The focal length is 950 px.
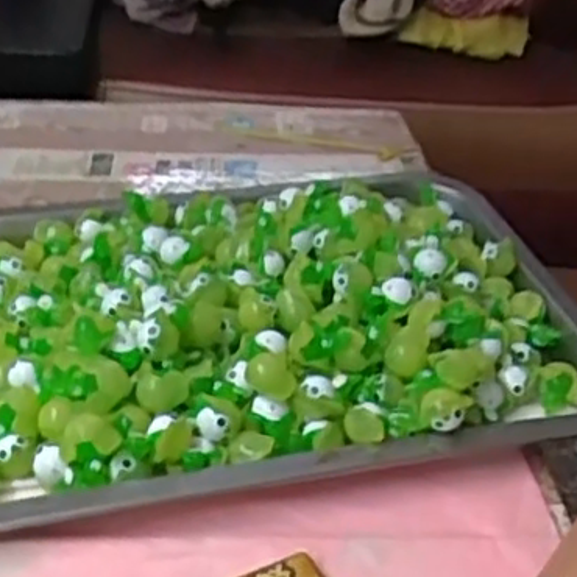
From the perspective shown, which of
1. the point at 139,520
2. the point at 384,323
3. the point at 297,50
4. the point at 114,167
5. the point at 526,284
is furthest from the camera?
the point at 297,50

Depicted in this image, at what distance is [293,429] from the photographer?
0.382 meters

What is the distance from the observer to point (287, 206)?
1.534ft

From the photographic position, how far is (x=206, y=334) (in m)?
0.405

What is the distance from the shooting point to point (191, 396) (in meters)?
0.372

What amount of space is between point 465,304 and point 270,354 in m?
0.090

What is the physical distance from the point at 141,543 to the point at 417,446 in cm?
11.1

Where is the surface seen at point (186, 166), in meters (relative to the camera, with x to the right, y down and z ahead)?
(-0.060, -0.071, 0.553)

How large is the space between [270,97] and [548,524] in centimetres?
73.9

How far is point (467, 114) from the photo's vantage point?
1041 mm

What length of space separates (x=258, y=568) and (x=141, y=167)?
0.287 meters

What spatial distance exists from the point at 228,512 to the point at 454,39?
0.778 m

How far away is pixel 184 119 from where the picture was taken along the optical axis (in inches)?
23.55

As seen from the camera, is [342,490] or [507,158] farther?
[507,158]

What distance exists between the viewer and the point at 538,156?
1.063 meters

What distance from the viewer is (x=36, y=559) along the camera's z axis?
332mm

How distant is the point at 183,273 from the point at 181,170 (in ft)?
0.413

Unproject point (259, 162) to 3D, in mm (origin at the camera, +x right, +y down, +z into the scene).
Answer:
(-17, -75, 567)

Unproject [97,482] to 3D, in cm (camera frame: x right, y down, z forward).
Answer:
(-7.0, 7.1, 34.6)

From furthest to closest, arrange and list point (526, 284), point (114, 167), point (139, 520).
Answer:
point (114, 167)
point (526, 284)
point (139, 520)

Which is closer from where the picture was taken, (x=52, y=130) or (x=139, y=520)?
(x=139, y=520)

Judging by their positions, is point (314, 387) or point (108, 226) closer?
point (314, 387)

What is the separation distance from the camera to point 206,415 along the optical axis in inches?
14.26
